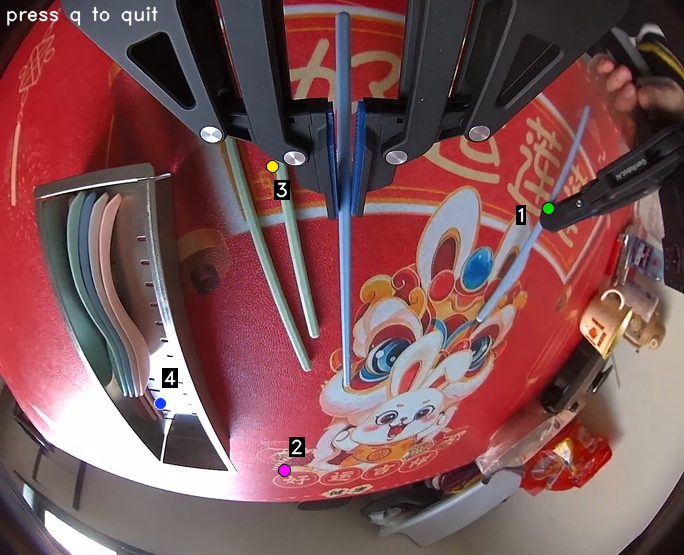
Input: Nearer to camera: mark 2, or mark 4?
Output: mark 4
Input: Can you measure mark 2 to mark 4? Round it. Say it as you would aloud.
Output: twenty centimetres
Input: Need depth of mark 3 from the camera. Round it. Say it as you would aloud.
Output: thirteen centimetres
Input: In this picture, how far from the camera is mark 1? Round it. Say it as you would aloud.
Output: sixteen centimetres
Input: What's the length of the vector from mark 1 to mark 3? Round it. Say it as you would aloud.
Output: twenty centimetres
